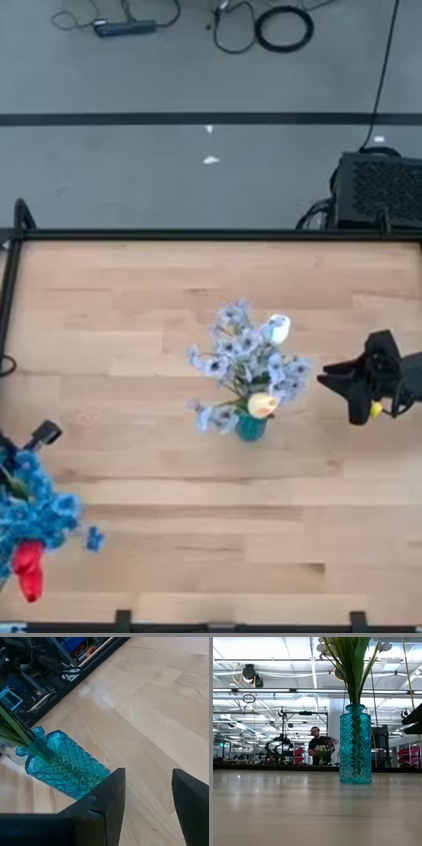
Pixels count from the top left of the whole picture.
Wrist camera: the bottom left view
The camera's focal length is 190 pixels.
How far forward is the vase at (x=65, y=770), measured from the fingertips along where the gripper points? 77 millimeters.
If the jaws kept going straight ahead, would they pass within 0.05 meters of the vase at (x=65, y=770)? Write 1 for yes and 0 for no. 0
